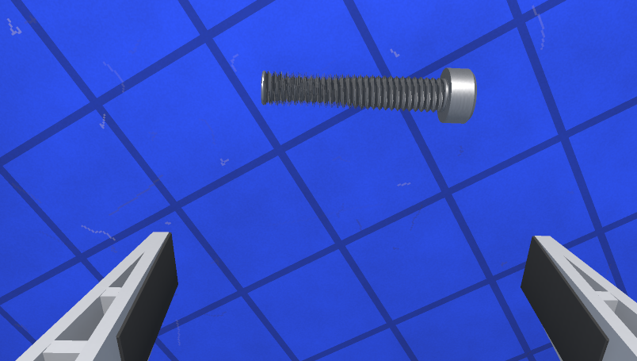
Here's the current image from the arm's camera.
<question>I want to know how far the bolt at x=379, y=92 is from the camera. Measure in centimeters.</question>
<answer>About 17 cm.</answer>
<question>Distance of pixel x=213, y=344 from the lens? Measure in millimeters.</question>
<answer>About 229 mm.</answer>
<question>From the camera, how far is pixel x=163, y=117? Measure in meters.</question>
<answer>About 0.18 m.</answer>
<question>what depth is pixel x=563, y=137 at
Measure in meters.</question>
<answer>About 0.19 m.</answer>
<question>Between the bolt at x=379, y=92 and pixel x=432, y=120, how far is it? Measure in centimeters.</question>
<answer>About 3 cm.</answer>
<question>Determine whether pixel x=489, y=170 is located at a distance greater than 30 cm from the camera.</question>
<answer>Nope.</answer>
